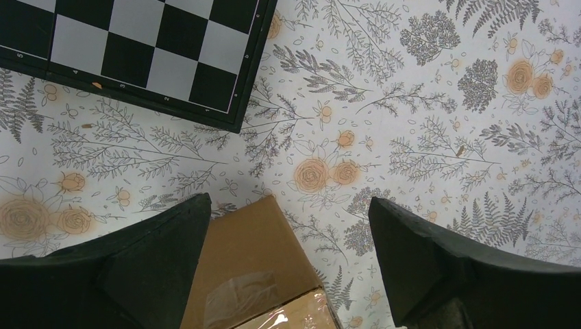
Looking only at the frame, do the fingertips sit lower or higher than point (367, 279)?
In the frame, the fingertips appear higher than point (367, 279).
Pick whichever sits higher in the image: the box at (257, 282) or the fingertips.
In the image, the fingertips appear higher than the box at (257, 282).
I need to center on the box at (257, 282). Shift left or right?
Left, judging by the image.
